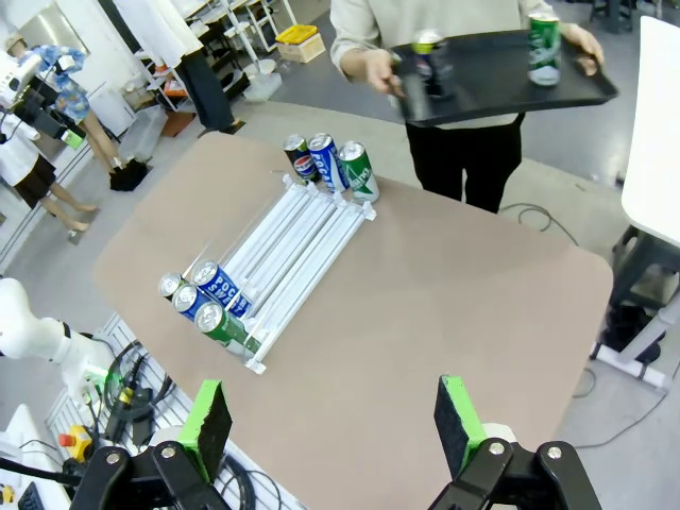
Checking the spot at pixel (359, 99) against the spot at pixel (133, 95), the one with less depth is the spot at pixel (359, 99).
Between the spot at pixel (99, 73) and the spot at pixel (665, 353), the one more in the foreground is the spot at pixel (665, 353).
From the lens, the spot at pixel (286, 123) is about 8.5 feet away.
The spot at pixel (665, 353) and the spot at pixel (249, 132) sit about 9.3 feet from each other.
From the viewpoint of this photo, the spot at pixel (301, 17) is 12.2 feet away.
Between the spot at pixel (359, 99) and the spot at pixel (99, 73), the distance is 9.6 feet.
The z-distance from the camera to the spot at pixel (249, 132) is 8.8 feet.
